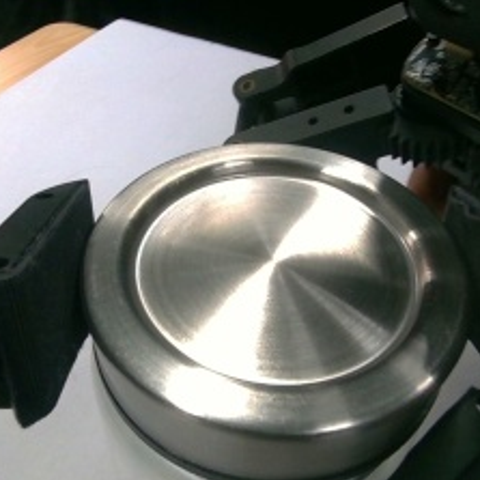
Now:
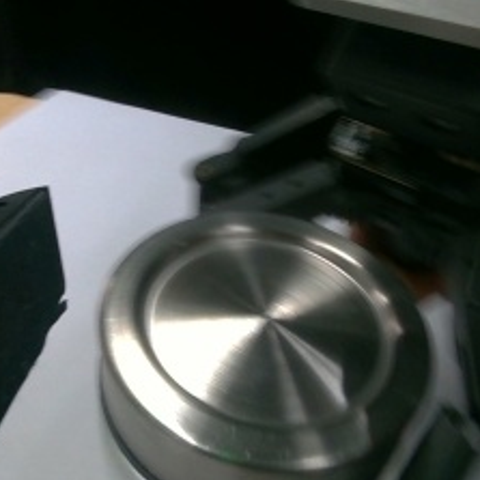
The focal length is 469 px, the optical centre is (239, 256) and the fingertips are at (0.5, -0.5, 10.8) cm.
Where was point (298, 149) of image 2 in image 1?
[358, 67]
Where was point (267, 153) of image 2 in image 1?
[320, 69]
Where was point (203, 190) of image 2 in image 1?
[242, 109]
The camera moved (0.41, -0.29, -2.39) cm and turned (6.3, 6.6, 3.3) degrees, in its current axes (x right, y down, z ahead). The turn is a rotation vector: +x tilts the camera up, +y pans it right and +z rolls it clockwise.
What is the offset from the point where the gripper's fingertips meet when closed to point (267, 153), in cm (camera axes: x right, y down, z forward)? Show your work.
Same point in image 1: (320, 69)
Lens distortion: small
Corrected for the turn = (320, 69) rotated by (-6.3, -6.6, -3.3) degrees = (254, 126)
Parallax in y = 126 - 153 = -27 px
Pixels from centre = 126 - 256 = -130 px
Depth = (focal length · move down - pixels from centre · move ahead) / parallax = (469 · (-0.29) - (-130) · (-2.39)) / (-27) = (-136.01 - 310.7) / (-27) = -446.71 / (-27) = 16.5 cm
Right of the camera = (x - centre x) · depth / focal length = (267 - 239) · 16.5 / 469 = 1.0 cm
Down from the camera = (y - centre y) · depth / focal length = (153 - 256) · 16.5 / 469 = -3.6 cm
Offset = (right, down, depth) - fingertips = (1.0, -3.6, 16.5) - (0.5, -0.5, 10.8) = (0.5, -3.1, 5.7) cm
Between the fingers? no
